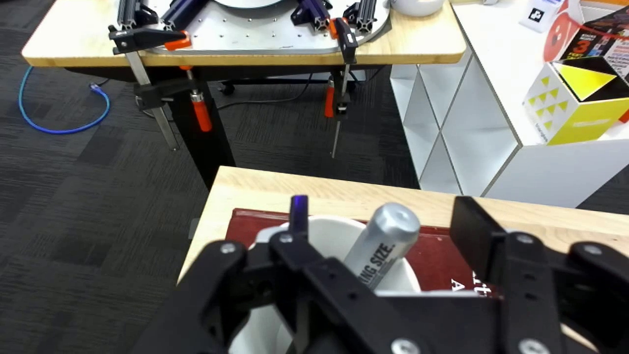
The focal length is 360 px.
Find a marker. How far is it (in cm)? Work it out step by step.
Location: (381, 250)
Edge pixels: (365, 228), (401, 258)
Apparent size = sqrt((401 - 365)^2 + (258 - 228)^2) = 47 px
Physical size ≈ 1.9 cm
Distance = focal length * physical size / apparent size = 360 * 1.9 / 47 = 14.6 cm
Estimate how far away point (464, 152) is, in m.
1.01
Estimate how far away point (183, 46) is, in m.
0.54
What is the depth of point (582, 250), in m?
0.11
